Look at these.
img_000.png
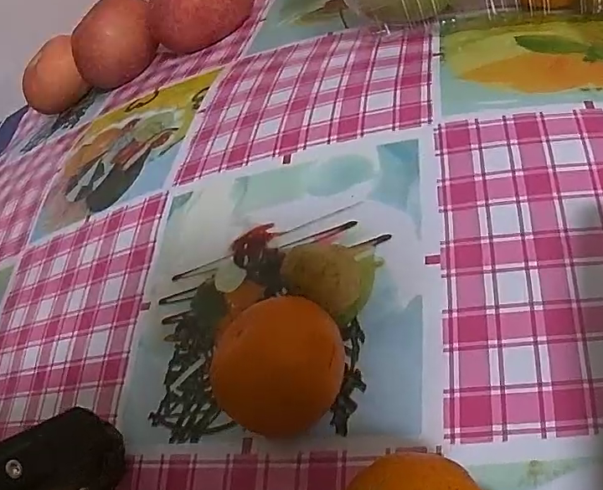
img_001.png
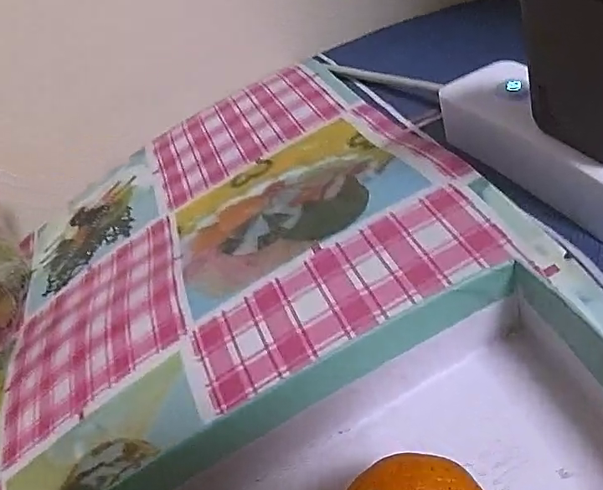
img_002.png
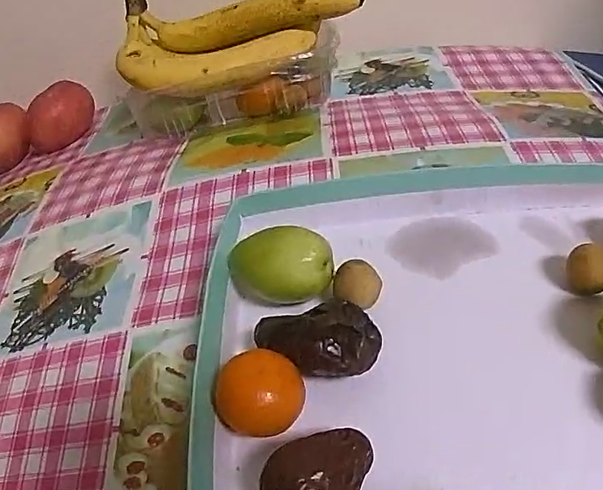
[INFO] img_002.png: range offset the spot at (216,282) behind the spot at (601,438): 8 centimeters
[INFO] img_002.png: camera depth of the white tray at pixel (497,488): 17 centimeters
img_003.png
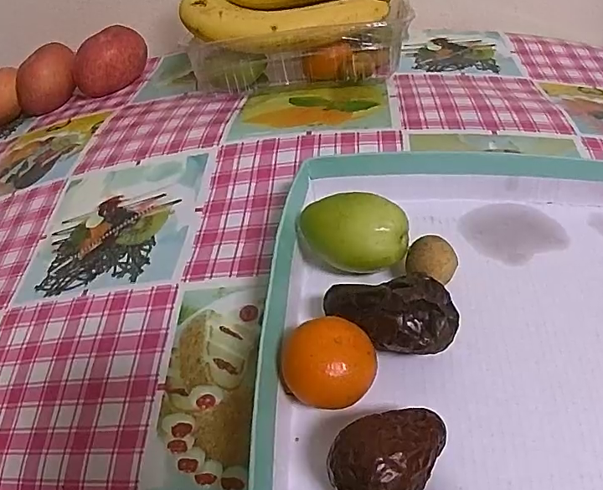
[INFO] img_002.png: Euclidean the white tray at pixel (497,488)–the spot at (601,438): 5 centimeters
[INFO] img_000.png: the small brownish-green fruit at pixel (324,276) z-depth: 15 centimeters
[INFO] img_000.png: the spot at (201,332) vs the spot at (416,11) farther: the spot at (416,11)
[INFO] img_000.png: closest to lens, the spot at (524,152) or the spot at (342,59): the spot at (524,152)
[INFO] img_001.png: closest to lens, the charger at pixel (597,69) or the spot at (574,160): the charger at pixel (597,69)
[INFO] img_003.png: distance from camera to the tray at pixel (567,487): 16 centimeters
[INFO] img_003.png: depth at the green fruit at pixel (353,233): 23 centimeters
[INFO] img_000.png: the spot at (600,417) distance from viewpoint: 11 centimeters
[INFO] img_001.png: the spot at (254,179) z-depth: 29 centimeters
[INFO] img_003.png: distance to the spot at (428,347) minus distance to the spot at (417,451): 4 centimeters
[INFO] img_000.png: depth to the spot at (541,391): 12 centimeters
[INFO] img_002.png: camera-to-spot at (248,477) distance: 19 centimeters
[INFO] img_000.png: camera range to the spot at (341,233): 19 centimeters
